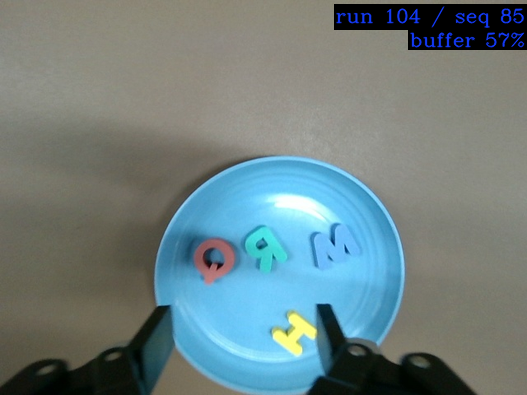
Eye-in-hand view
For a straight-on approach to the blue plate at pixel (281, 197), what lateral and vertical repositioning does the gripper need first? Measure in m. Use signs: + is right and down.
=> [+0.024, -0.049]
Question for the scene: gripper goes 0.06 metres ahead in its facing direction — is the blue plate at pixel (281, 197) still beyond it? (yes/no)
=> yes
